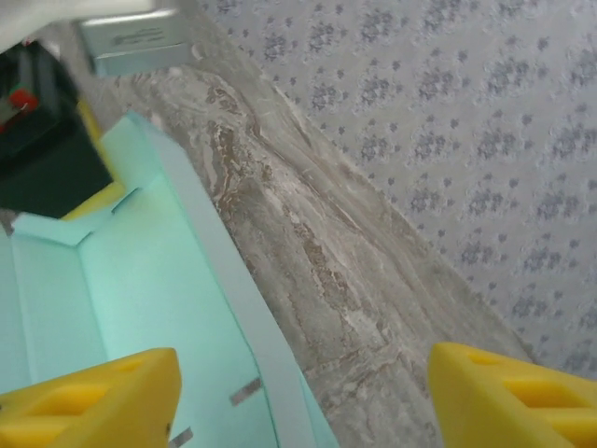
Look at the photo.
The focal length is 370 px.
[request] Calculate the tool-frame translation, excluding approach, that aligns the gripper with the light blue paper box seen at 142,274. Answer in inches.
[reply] left 3.7 in, down 1.8 in
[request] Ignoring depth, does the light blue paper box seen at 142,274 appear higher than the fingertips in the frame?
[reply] yes
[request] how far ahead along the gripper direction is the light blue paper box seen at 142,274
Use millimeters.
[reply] 111 mm
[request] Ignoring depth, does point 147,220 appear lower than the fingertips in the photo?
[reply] no
